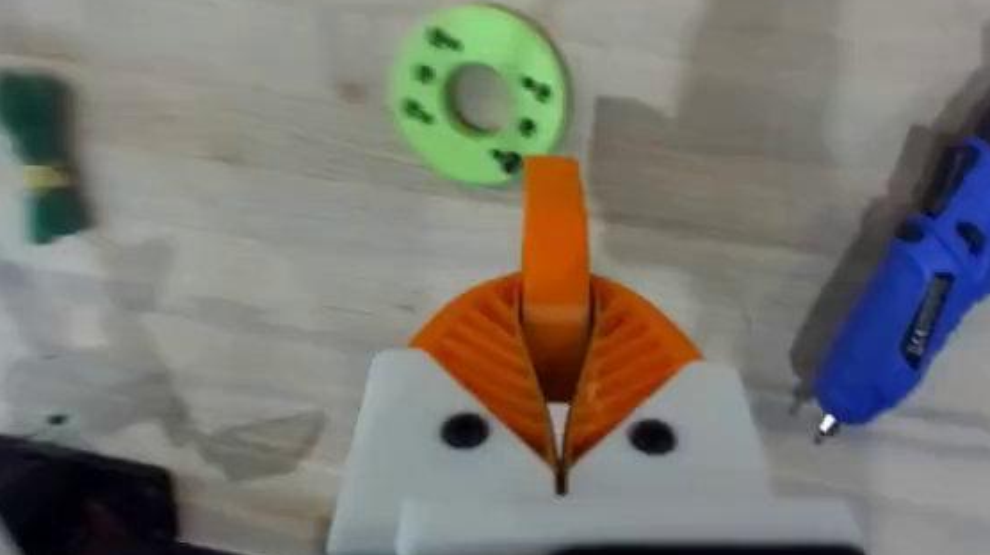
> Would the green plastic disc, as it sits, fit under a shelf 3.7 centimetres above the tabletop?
yes
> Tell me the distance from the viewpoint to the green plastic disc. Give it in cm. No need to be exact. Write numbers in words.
thirty-three centimetres
